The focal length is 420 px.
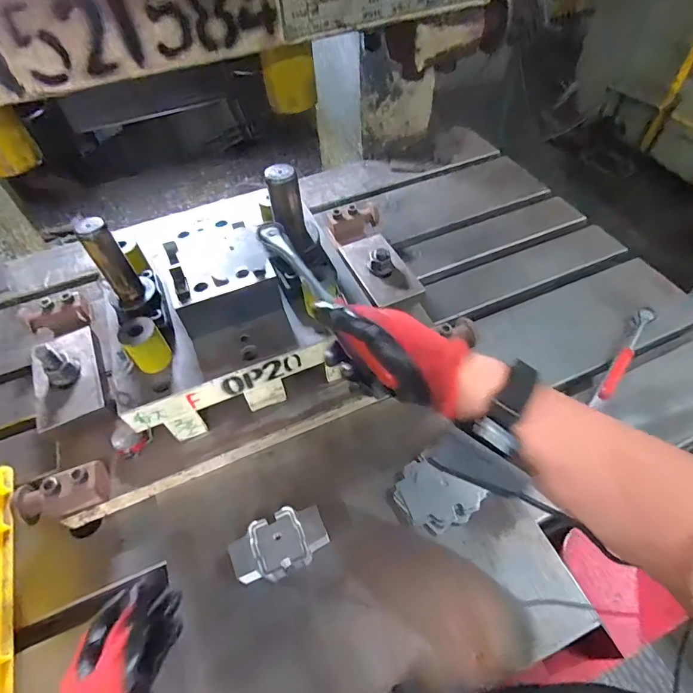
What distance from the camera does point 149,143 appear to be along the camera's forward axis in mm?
2056

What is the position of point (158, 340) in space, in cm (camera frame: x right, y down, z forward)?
(-22.5, -0.7, 50.0)

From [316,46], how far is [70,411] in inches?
43.37

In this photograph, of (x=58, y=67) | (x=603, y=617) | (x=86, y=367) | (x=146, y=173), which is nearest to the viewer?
(x=58, y=67)

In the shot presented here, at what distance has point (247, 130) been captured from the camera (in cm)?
193.9

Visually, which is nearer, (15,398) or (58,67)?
(58,67)

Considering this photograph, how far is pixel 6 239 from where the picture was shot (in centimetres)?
102.3

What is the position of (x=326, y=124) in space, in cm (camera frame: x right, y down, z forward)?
(-6.2, -69.2, 130.8)

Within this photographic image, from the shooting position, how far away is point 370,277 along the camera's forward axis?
2.228ft

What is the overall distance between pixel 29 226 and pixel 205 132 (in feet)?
3.284

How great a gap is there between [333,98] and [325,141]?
160mm

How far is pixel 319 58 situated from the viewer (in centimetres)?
114.8

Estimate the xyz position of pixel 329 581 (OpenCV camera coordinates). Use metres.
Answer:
(-0.019, 0.268, 0.478)

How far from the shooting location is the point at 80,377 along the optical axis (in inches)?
22.77

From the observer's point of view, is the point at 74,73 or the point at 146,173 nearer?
the point at 74,73

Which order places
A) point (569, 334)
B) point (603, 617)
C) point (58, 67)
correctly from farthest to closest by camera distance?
1. point (569, 334)
2. point (603, 617)
3. point (58, 67)

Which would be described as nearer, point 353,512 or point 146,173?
point 353,512

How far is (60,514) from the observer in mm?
496

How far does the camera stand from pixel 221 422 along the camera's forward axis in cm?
56.2

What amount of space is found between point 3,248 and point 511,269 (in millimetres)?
1129

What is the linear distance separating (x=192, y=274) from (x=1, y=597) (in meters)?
0.429

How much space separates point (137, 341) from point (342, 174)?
29.43 inches

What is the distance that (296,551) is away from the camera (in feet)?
1.560
